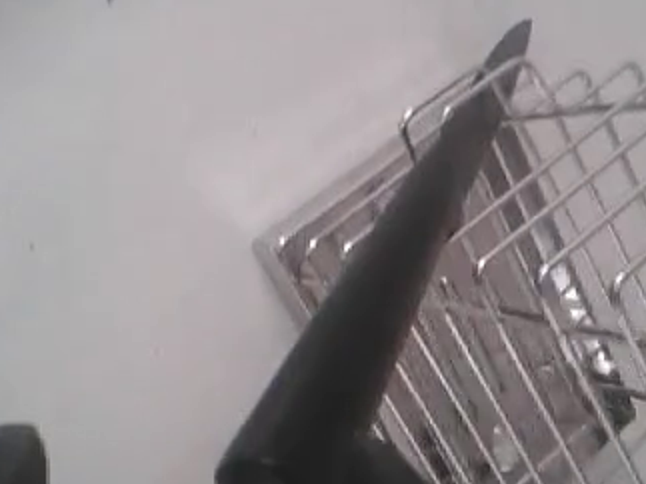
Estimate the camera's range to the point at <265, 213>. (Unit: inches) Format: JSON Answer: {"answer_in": 12.5}
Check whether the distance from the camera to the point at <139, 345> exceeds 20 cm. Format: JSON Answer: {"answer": true}
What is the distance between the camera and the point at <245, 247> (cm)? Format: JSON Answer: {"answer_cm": 31.4}
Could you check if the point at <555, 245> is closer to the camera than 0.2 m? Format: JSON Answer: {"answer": false}
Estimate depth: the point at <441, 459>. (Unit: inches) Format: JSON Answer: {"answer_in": 13.6}
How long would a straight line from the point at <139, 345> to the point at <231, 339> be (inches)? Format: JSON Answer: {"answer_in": 1.2}
